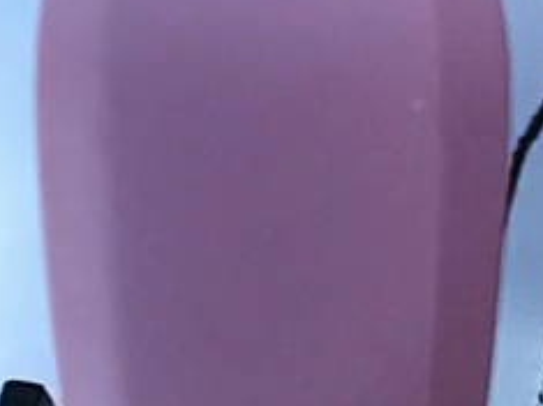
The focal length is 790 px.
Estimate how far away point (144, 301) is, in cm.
5.4
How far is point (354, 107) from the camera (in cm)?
5.1
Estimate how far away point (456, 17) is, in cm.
5.2
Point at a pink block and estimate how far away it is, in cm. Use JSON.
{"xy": [273, 81], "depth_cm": 5.1}
